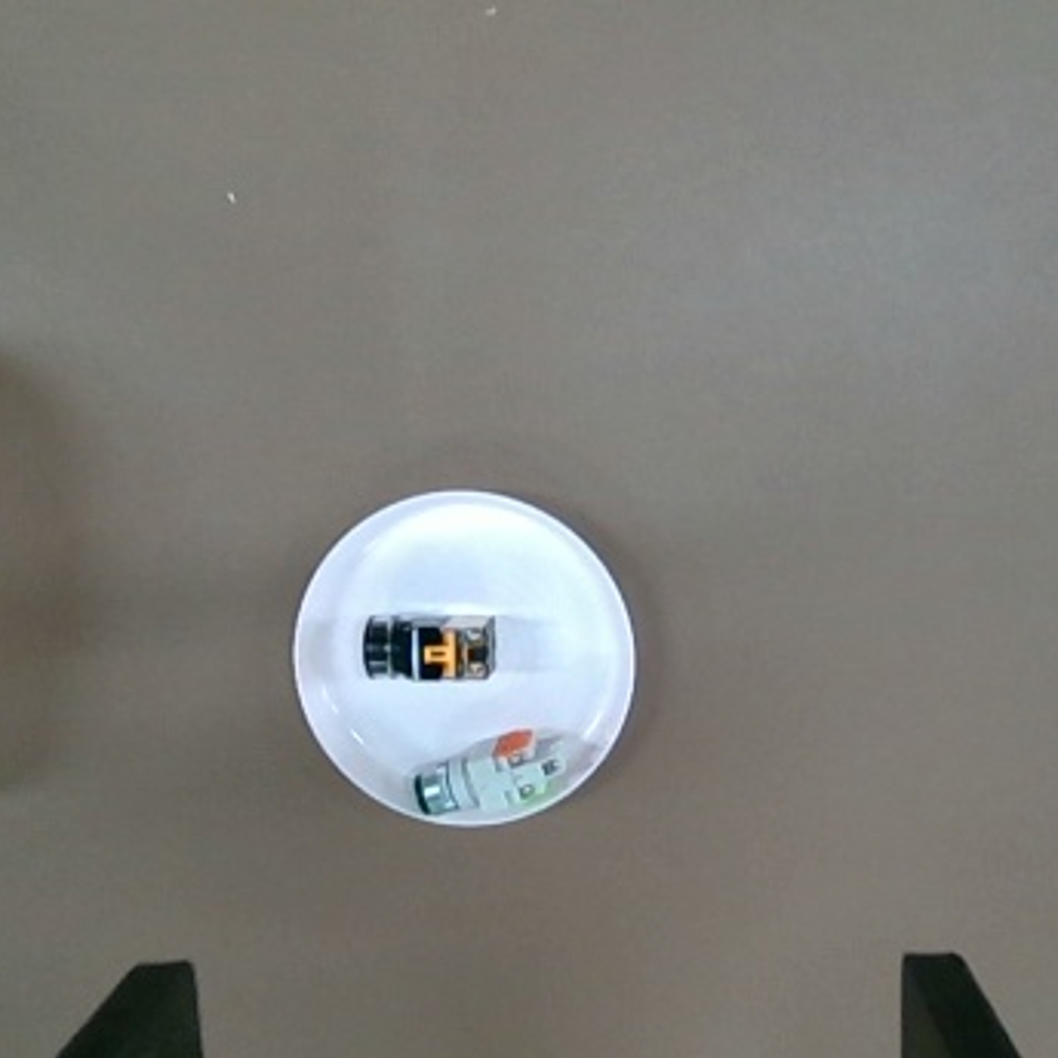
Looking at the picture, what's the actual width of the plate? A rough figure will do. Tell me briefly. Approximately 0.19 m.
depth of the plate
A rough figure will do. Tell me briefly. 0.65 m.
